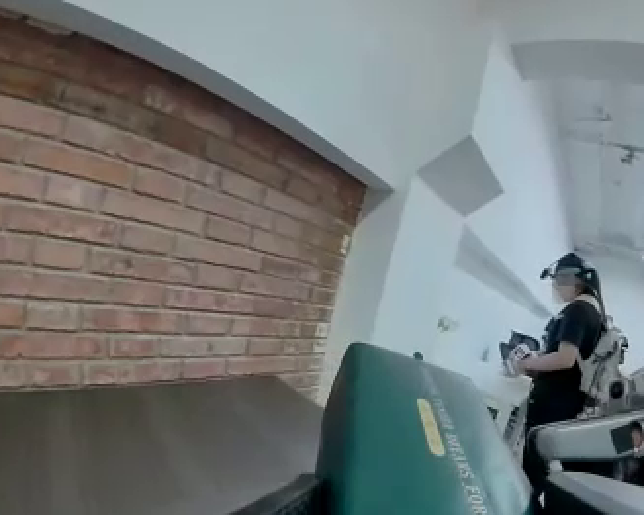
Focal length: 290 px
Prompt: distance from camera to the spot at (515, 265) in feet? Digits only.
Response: 6

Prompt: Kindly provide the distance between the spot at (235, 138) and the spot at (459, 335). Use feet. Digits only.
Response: 5

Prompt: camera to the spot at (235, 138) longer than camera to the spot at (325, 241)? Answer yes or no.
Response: No

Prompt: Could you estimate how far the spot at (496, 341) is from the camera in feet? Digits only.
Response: 8

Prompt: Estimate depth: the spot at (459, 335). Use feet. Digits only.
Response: 6

